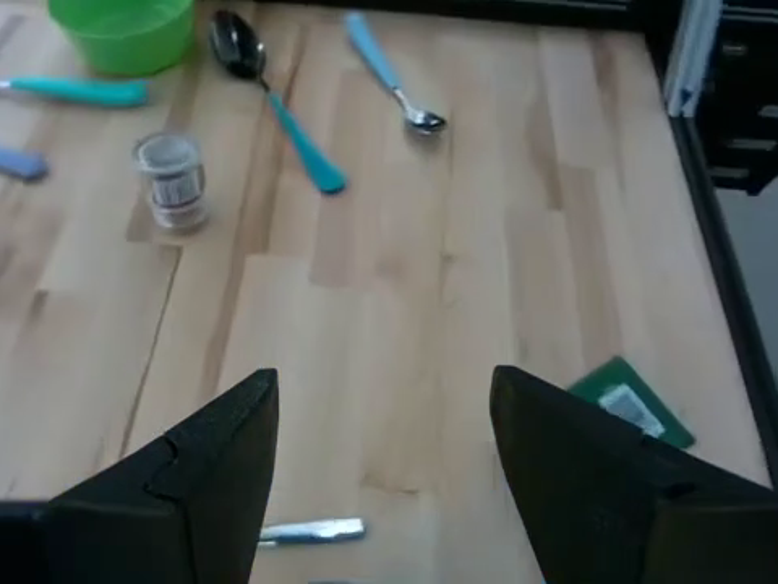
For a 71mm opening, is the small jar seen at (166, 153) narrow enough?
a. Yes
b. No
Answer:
a
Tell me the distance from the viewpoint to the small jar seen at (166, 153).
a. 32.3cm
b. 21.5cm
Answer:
a
